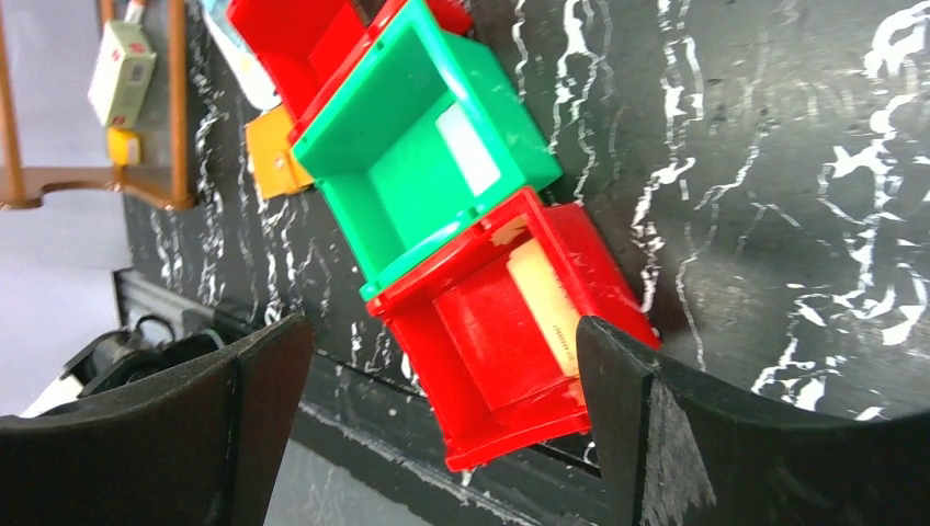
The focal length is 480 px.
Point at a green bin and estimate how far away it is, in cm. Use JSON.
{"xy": [421, 147], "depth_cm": 36.1}
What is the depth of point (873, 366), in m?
0.228
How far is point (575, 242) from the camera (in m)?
0.254
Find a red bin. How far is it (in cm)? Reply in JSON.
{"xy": [486, 307], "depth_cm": 35.1}
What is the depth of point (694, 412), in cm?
7.4
